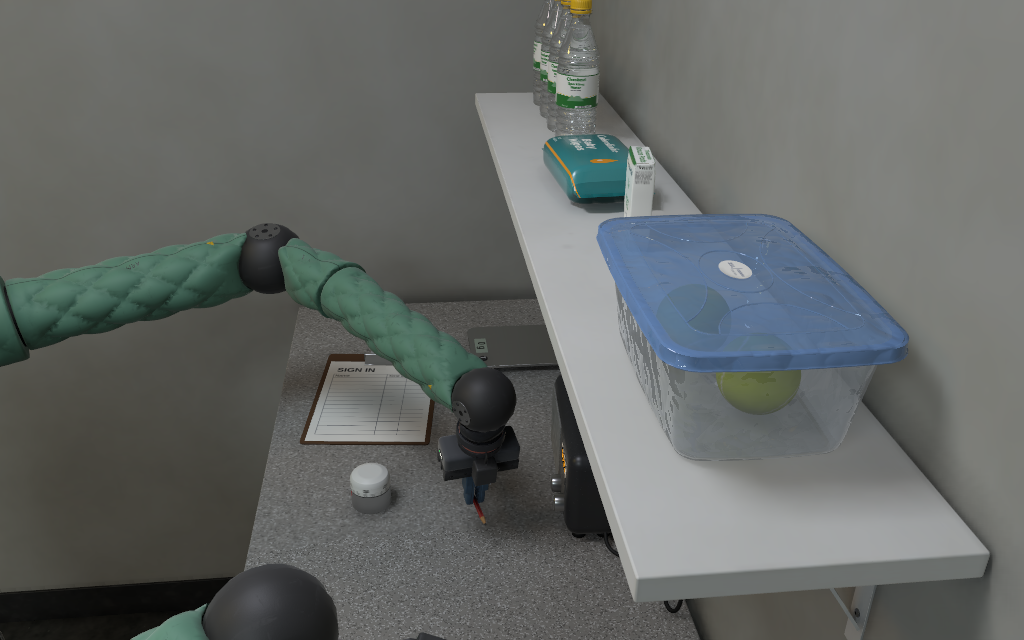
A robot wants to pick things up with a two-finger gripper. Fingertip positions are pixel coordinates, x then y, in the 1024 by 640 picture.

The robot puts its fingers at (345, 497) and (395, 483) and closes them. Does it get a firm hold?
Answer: Yes

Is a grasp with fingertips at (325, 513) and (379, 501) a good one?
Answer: No

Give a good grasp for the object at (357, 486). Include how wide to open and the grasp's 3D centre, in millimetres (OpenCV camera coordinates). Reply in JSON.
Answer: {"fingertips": [[344, 491], [396, 486]], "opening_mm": 81, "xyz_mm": [-223, 266, 1428]}

